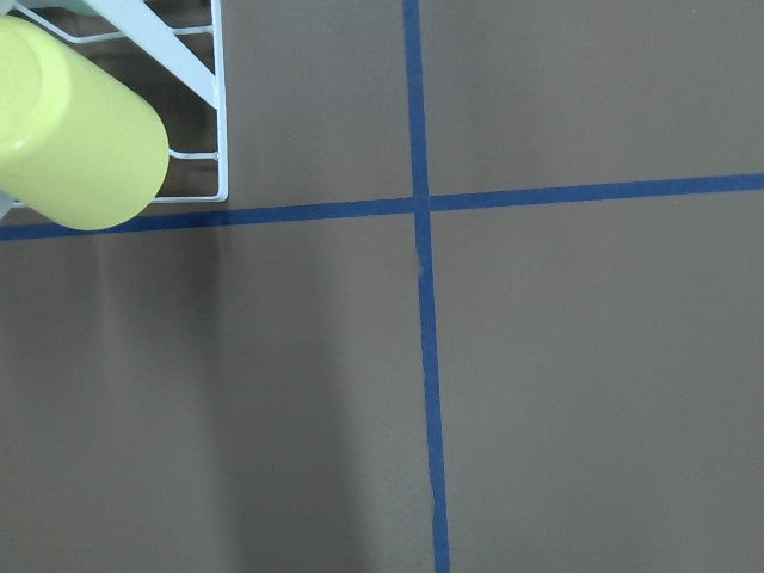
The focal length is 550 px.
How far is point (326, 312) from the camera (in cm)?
35.5
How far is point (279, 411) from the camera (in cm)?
35.9
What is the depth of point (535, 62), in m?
0.34
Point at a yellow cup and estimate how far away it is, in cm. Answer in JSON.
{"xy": [84, 142], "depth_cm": 21.6}
